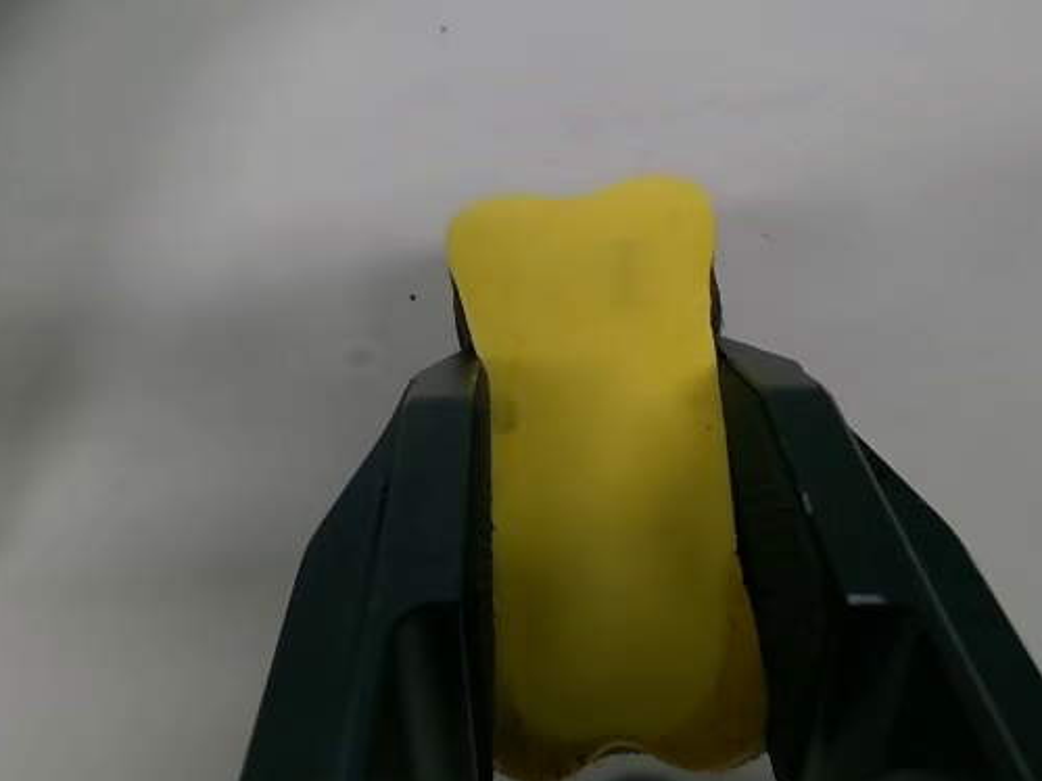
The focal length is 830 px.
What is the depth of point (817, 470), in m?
0.069
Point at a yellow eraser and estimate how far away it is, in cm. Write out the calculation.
Position in the image: (596, 406)
Edge pixels: (581, 197), (633, 748)
Span in the image = sqrt((633 - 581)^2 + (748 - 197)^2) = 553 px
True span ≈ 6.4 cm
Depth = focal length * true span / span in the image = 830 * 6.4 / 553 = 9.6 cm
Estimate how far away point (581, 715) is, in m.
0.075
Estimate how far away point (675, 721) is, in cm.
7.4
